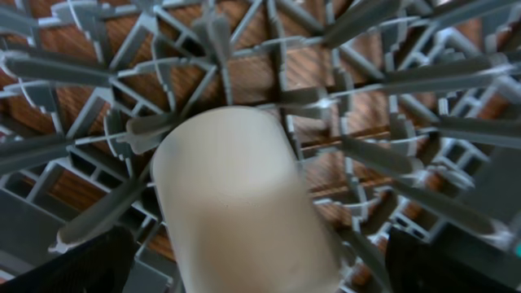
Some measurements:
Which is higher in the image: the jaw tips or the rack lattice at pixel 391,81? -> the rack lattice at pixel 391,81
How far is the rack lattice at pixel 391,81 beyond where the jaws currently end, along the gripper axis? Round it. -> approx. 10 centimeters
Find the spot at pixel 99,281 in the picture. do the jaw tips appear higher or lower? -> higher
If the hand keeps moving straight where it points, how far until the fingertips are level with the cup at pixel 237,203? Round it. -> approx. 1 centimeter
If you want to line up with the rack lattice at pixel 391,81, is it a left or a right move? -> right
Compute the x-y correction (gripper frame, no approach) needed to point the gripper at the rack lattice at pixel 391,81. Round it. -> right by 8 centimeters, up by 4 centimeters
